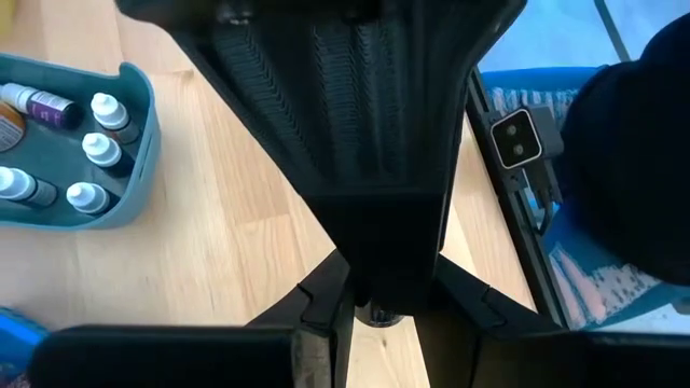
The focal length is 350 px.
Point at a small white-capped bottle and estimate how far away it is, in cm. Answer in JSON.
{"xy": [25, 190], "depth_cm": 20.0}
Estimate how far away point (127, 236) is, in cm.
23.9
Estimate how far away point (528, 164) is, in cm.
30.4
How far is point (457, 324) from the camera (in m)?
0.069
